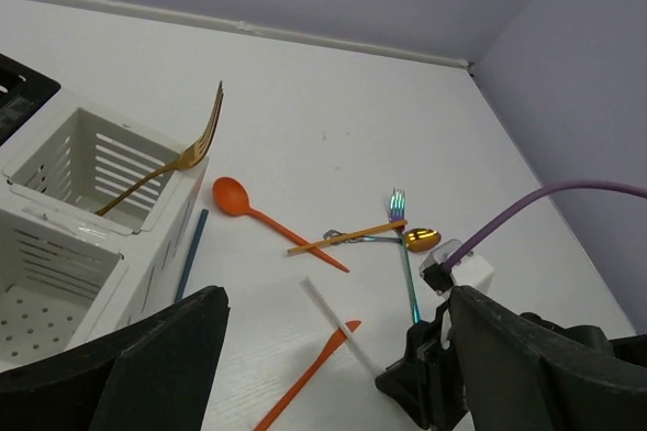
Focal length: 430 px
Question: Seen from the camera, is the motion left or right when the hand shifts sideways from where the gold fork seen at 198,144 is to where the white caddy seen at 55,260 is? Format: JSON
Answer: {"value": "left"}

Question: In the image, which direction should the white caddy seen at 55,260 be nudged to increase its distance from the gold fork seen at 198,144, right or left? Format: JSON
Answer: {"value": "left"}

